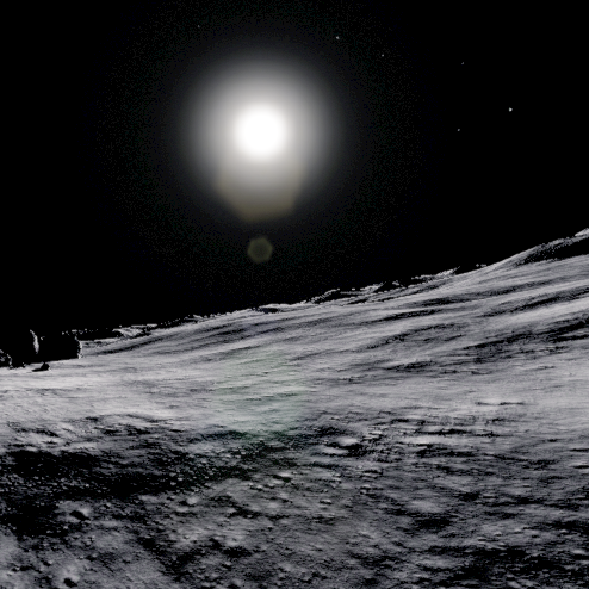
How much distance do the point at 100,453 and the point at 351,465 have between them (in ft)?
45.0

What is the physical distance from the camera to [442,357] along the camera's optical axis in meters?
36.6

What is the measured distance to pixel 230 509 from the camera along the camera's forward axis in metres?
15.1

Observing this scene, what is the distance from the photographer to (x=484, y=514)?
13209 mm

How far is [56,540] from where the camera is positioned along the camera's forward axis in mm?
13636

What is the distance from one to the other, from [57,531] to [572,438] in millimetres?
21079

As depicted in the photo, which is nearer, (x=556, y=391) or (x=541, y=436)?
(x=541, y=436)

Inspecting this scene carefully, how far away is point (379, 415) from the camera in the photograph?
23185 mm

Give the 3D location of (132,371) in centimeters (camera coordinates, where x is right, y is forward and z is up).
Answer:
(-2406, 5470, -1150)

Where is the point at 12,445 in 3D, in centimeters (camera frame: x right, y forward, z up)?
(-1655, 2113, -889)

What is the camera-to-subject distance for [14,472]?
1836 cm

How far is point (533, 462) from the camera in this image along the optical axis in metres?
15.9

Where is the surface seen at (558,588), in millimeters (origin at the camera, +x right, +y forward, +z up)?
(6341, 10176, -7161)

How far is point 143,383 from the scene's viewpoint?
4068 centimetres

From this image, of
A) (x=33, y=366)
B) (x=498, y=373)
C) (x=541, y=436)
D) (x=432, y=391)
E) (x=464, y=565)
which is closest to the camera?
(x=464, y=565)

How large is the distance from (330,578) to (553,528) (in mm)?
6686

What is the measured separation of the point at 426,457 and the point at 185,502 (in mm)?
10459

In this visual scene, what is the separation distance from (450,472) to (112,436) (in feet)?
61.6

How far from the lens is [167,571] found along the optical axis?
1206 cm

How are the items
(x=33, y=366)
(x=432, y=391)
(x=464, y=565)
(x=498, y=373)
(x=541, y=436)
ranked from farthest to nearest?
(x=33, y=366), (x=498, y=373), (x=432, y=391), (x=541, y=436), (x=464, y=565)

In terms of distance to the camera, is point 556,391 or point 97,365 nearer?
point 556,391

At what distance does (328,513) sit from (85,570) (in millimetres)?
8389
